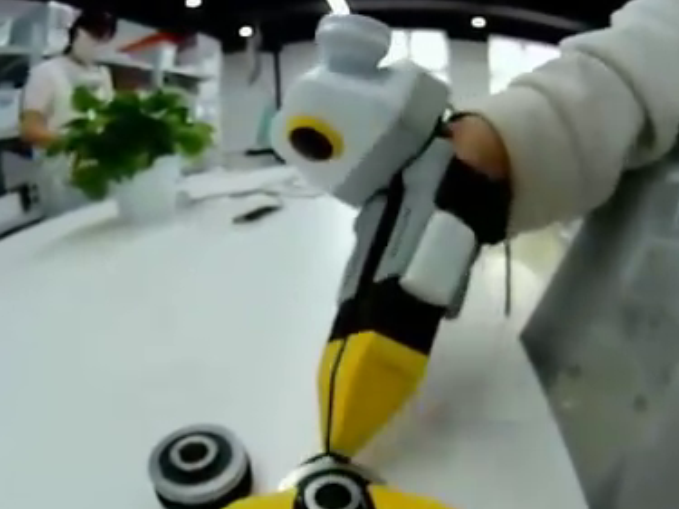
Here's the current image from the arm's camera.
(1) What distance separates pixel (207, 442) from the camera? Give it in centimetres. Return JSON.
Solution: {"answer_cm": 13.8}
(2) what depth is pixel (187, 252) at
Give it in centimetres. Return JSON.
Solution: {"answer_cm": 47.6}
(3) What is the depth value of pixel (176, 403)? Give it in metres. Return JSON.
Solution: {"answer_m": 0.191}
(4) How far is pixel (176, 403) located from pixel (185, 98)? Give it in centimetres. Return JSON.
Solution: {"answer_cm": 73.1}
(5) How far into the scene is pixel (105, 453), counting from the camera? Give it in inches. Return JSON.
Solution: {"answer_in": 5.8}
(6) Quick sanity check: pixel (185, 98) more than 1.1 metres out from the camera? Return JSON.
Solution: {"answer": false}
